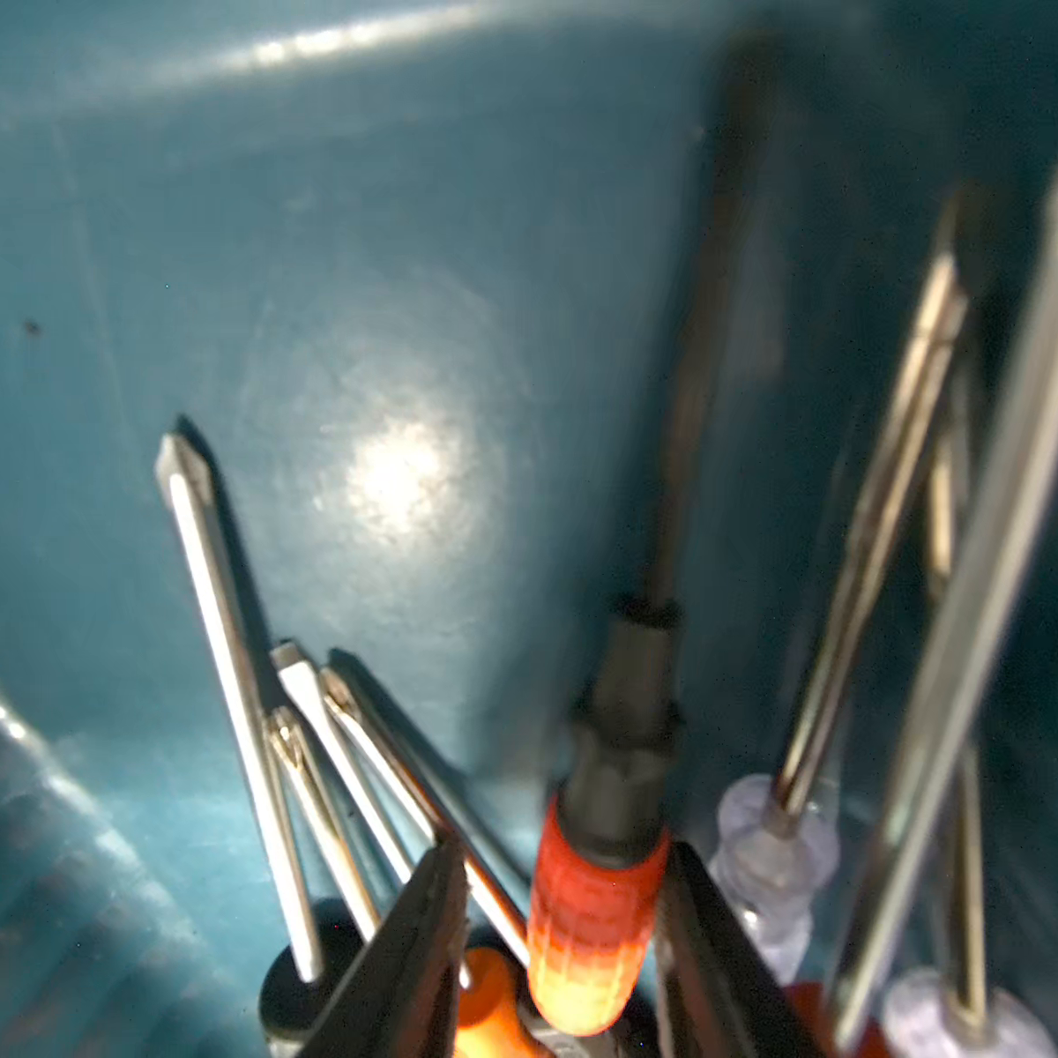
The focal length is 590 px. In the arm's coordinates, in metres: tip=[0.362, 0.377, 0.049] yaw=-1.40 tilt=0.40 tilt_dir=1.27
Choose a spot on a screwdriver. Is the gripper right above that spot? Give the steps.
Screwdriver: pixel (601, 861)
Spot straight below the gripper: (568, 874)
Gap right in the image ≈ 0.008 m
Gap up in the image ≈ 0.011 m
Image right, in the arm's axes = (cos(yaw), sin(yaw)) = (cos(-1.40), sin(-1.40)) = (0.170, -0.985)
Image up, in the arm's axes = (-sin(yaw), cos(yaw)) = (0.985, 0.170)
Move = gap right · image right + gap up · image up = 0.008 · (0.170, -0.985) + 0.011 · (0.985, 0.170) = (0.012, -0.006) m
New position = tip + move = (0.362, 0.377) + (0.012, -0.006) = (0.374, 0.371) m
Length of the move = √(0.012² + (-0.006)²) = 0.013 m
Lined up (within 0.02 m)? 0.013 < 0.02, so yes
